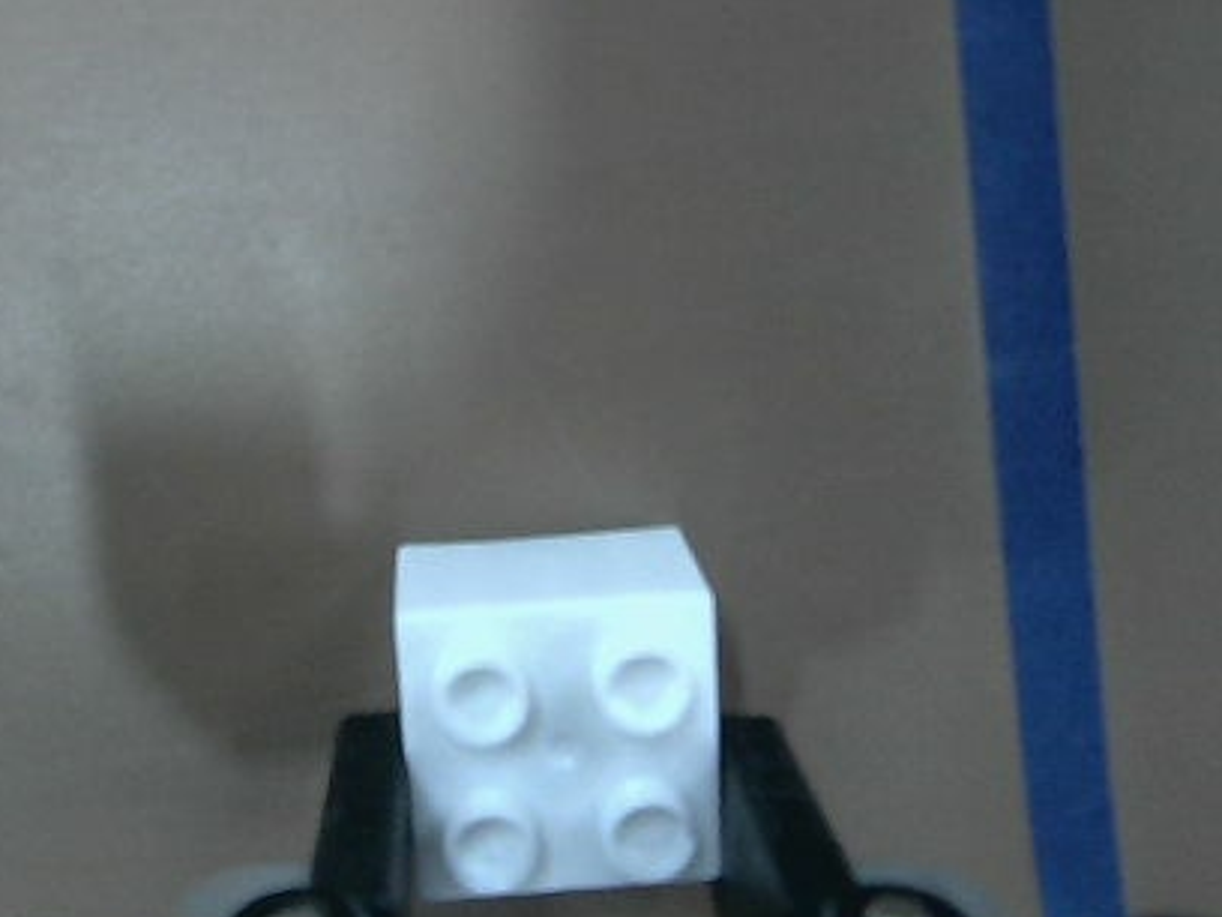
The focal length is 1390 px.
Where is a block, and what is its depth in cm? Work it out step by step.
Pixel: (555, 654)
Endpoints: (548, 539), (574, 888)
Span in the image = √((574 − 548)² + (888 − 539)²) = 350 px
Real span ≈ 3.6 cm
Distance from the camera = focal length × real span / span in the image = 1390 × 3.6 / 350 = 14.3 cm
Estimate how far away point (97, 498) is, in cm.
15.8
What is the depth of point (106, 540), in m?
0.159
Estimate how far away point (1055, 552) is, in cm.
16.3
